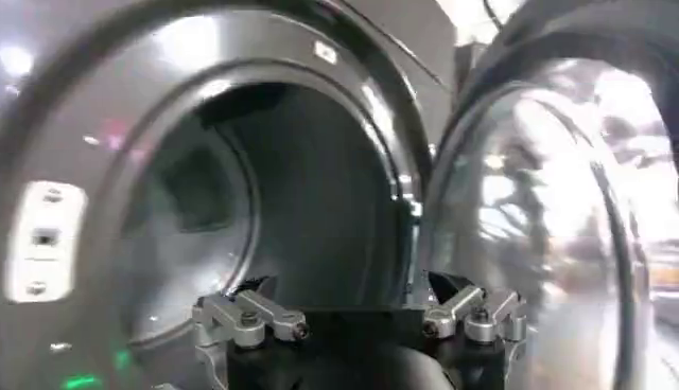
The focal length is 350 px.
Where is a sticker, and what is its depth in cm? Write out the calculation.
Location: (50, 211)
Endpoints: (34, 301), (54, 182)
Size in the image = sqrt((54 - 34)^2 + (301 - 182)^2) = 121 px
True size: about 8.5 cm
Distance = focal length * true size / size in the image = 350 * 8.5 / 121 = 24.6 cm
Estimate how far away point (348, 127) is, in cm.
51.8
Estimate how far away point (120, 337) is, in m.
0.288
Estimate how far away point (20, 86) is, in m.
0.226
